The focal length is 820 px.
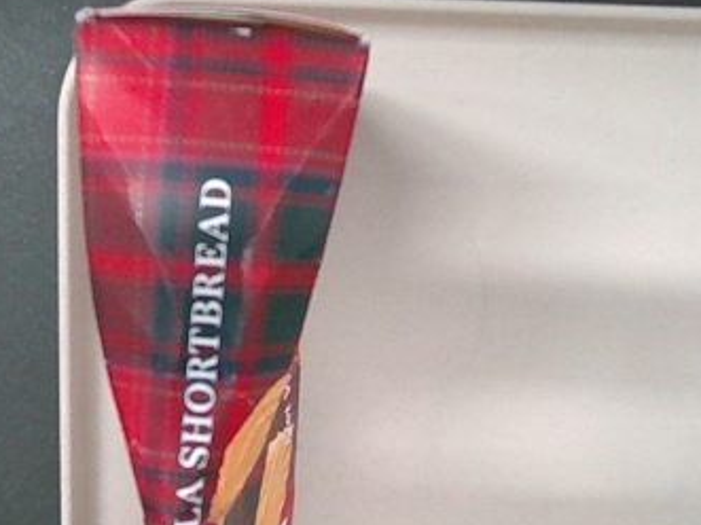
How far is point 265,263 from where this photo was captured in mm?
114

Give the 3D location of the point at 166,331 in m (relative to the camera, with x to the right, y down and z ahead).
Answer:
(-0.026, 0.010, 0.112)

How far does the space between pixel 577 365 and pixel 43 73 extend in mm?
175

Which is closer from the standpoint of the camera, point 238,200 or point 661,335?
point 238,200

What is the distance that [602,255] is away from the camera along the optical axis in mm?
245

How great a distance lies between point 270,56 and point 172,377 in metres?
0.046

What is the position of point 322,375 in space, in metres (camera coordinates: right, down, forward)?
(-0.009, 0.034, 0.241)

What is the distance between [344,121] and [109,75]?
3.3 cm

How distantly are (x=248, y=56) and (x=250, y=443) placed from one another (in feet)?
0.180

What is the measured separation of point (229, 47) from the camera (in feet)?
0.363

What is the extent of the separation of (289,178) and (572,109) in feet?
0.483

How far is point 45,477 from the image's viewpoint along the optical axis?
239mm

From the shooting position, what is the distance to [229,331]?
0.113m

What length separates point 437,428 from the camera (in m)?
0.246

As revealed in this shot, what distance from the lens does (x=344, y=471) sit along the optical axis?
0.245 metres

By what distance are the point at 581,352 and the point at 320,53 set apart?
0.527ft

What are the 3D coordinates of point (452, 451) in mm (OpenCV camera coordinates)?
(30, 57, 247)

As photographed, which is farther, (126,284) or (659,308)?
(659,308)

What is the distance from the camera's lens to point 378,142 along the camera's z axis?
0.236 metres

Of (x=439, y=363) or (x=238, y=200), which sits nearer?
(x=238, y=200)

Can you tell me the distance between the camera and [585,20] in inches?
9.24
